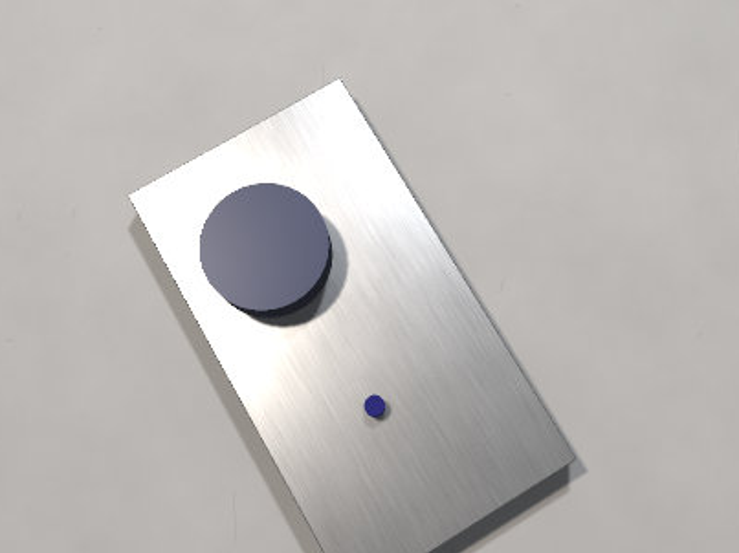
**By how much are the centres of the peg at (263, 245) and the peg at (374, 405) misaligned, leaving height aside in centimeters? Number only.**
8

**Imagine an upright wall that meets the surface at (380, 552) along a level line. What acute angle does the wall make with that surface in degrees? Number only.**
90

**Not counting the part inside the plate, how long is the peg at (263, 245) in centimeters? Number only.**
2

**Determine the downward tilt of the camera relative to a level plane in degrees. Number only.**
79

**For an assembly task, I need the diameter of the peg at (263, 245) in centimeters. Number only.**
5

